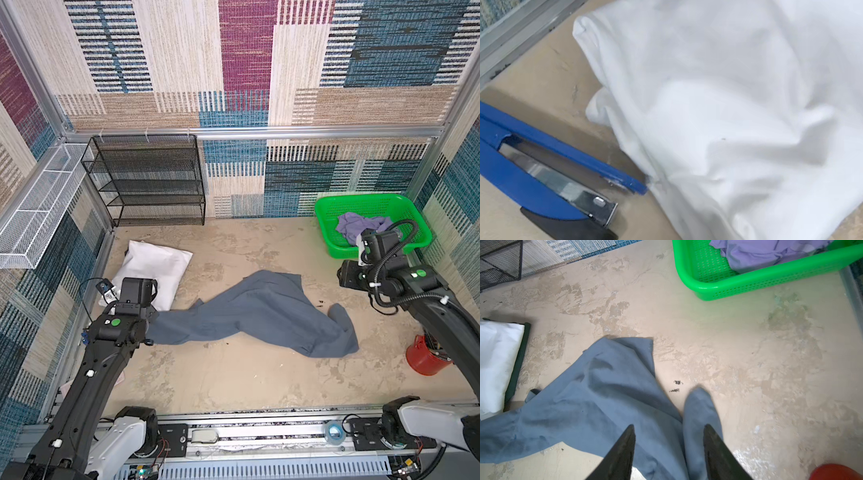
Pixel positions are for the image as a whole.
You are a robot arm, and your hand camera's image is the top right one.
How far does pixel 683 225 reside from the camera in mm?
240

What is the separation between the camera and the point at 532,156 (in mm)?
235

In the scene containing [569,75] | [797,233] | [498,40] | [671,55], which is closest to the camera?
[797,233]

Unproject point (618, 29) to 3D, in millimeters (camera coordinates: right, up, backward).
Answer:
(-37, 58, -241)

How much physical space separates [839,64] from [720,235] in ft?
0.497

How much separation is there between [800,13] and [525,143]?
229 mm

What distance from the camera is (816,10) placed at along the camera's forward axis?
0.276 meters

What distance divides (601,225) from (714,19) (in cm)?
16.2

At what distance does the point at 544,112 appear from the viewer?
270mm

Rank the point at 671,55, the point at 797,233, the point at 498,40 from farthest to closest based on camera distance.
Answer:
the point at 498,40
the point at 671,55
the point at 797,233

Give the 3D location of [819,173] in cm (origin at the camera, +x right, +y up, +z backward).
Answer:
(9.8, -3.4, -21.4)

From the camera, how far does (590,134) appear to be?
0.881ft

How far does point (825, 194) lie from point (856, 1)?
6.26 inches

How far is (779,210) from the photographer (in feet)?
0.696

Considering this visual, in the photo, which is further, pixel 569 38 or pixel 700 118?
pixel 569 38

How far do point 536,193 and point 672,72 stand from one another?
121mm

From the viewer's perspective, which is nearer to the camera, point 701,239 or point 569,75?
point 701,239

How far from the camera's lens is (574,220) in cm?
21.7

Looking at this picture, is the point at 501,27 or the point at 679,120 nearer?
the point at 679,120

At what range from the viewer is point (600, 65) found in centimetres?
22.9

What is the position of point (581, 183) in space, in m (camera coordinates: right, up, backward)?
(-0.068, -0.045, -0.241)

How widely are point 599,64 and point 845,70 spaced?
0.181 metres

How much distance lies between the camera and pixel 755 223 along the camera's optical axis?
214 mm
